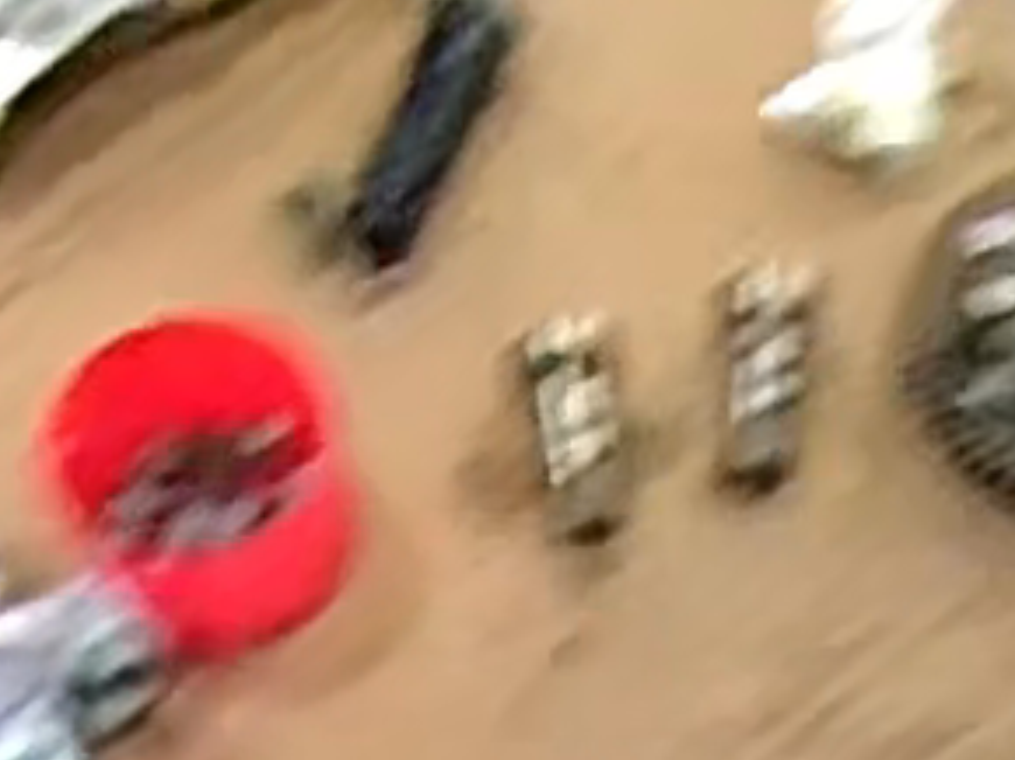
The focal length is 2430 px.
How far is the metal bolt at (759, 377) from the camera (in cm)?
59.2
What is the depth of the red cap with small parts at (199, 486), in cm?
55.9
